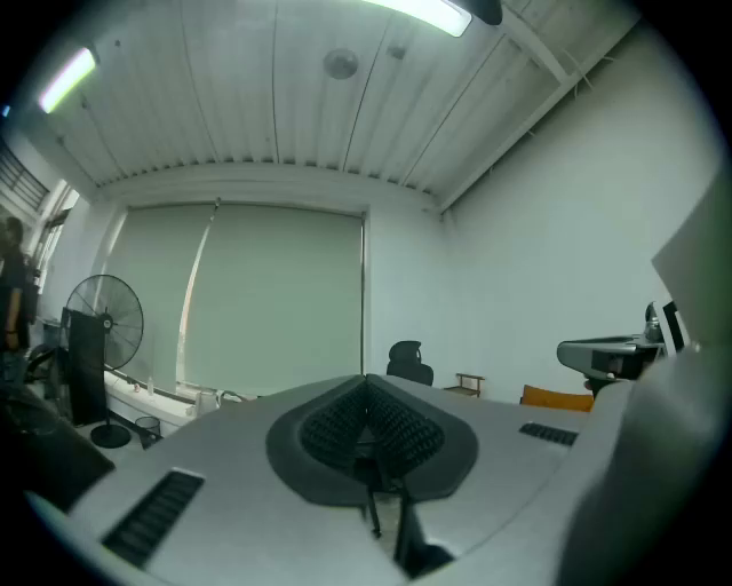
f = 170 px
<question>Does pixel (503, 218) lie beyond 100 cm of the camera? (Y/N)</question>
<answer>Y</answer>
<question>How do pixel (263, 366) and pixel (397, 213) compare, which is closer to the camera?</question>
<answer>It looks like pixel (263, 366) is nearer.</answer>
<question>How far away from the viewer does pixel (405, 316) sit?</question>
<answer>Pixel (405, 316) sits about 175 cm away.</answer>
